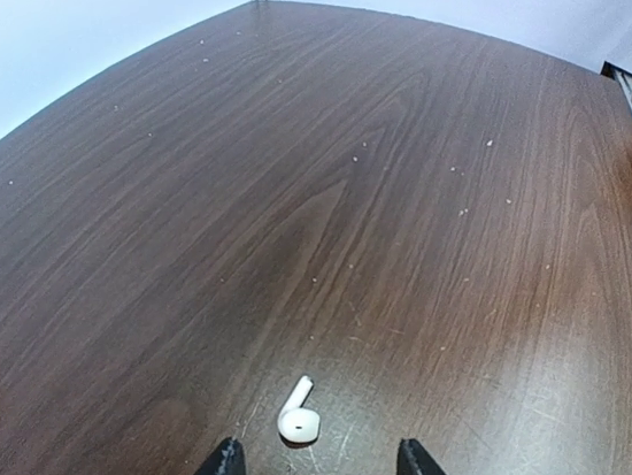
the spot at (102, 186) vs the spot at (584, 243) nearer ... the spot at (584, 243)
depth of the spot at (18, 365) ... 6.8 in
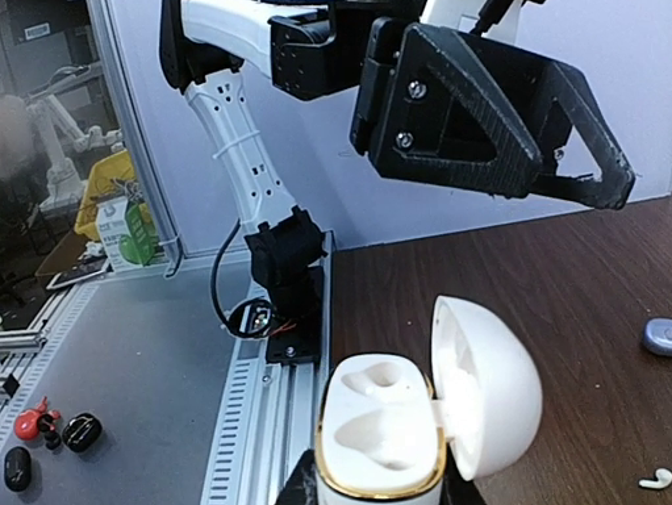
the spot at (506, 303) vs the spot at (130, 292) nearer ... the spot at (506, 303)
depth of the spot at (531, 151) ... 4.8 in
